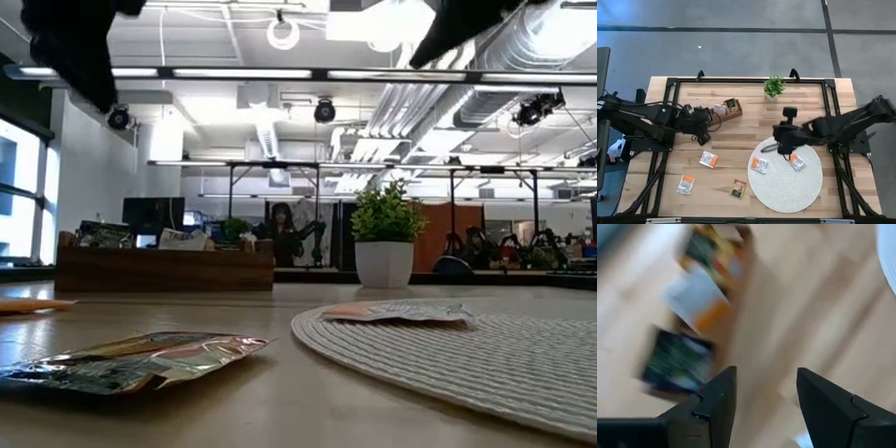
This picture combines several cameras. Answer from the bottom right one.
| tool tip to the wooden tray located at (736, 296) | 226 mm |
